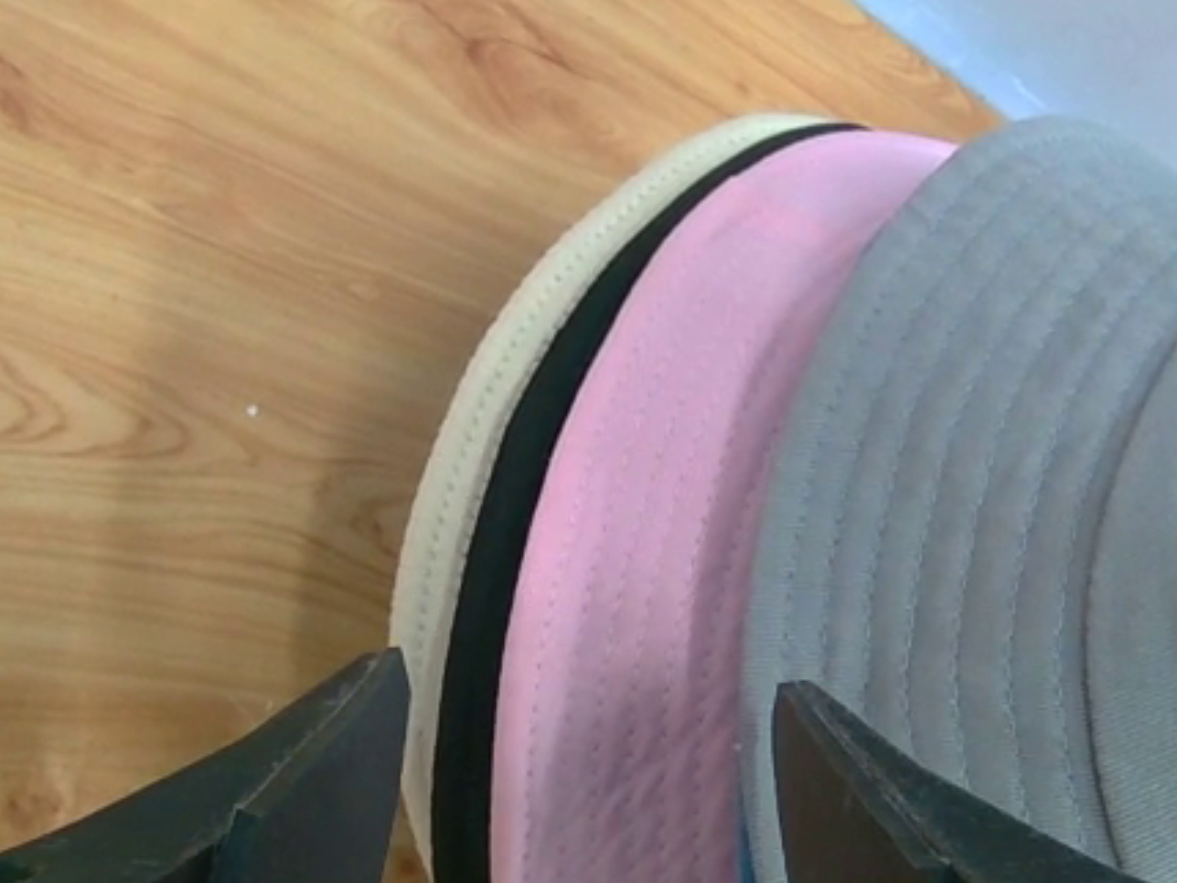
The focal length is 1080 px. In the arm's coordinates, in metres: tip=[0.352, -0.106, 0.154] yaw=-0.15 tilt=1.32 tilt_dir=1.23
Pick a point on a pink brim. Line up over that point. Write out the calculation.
Pink brim: pixel (615, 796)
Going straight down, the gripper lands at: (229, 805)
Error right in the picture ~ 0.026 m
Error up in the picture ~ -0.008 m
Picture right, in the arm's axes = (cos(yaw), sin(yaw)) = (cos(-0.15), sin(-0.15)) = (0.989, -0.149)
Picture up, in the arm's axes = (-sin(yaw), cos(yaw)) = (0.149, 0.989)
Move = error right * picture right + error up * picture up = 0.026 * (0.989, -0.149) + (-0.008) * (0.149, 0.989) = (0.025, -0.012) m
New position = tip + move = (0.352, -0.106) + (0.025, -0.012) = (0.377, -0.118) m
Length of the move = sqrt(0.025**2 + (-0.012)**2) = 0.028 m
Lined up to begin with (within 0.02 m)? 0.028 >= 0.02, so no
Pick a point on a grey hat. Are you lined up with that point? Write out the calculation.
Grey hat: pixel (1109, 522)
Going straight down, the gripper lands at: (229, 805)
Error right in the picture ~ 0.056 m
Error up in the picture ~ 0.025 m
Picture right, in the arm's axes = (cos(yaw), sin(yaw)) = (cos(-0.15), sin(-0.15)) = (0.989, -0.149)
Picture up, in the arm's axes = (-sin(yaw), cos(yaw)) = (0.149, 0.989)
Move = error right * picture right + error up * picture up = 0.056 * (0.989, -0.149) + 0.025 * (0.149, 0.989) = (0.059, 0.016) m
New position = tip + move = (0.352, -0.106) + (0.059, 0.016) = (0.411, -0.090) m
Length of the move = sqrt(0.059**2 + 0.016**2) = 0.061 m
Lined up (within 0.02 m)? 0.061 >= 0.02, so no
